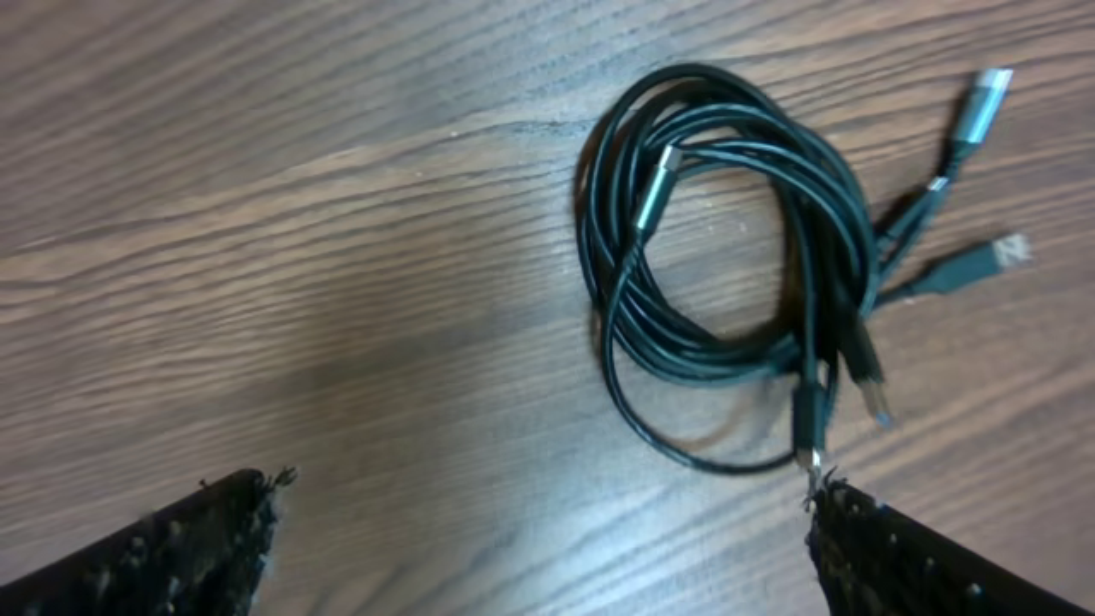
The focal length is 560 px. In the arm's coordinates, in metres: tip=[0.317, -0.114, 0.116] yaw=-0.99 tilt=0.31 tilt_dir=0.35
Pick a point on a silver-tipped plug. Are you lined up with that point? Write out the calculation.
Silver-tipped plug: pixel (989, 86)
Where the gripper would land: (523, 344)
Offset right in the picture ≈ 0.179 m
Offset up in the picture ≈ 0.101 m
Picture right, in the arm's axes = (cos(yaw), sin(yaw)) = (cos(-0.99), sin(-0.99)) = (0.549, -0.836)
Picture up, in the arm's axes = (-sin(yaw), cos(yaw)) = (0.836, 0.549)
Move = offset right × picture right + offset up × picture up = 0.179 × (0.549, -0.836) + 0.101 × (0.836, 0.549) = (0.183, -0.094) m
Goal = tip + move = (0.317, -0.114) + (0.183, -0.094) = (0.500, -0.208) m
Distance to move = √(0.183² + (-0.094)²) = 0.206 m
Lined up (within 0.02 m)? 0.206 ≥ 0.02, so no
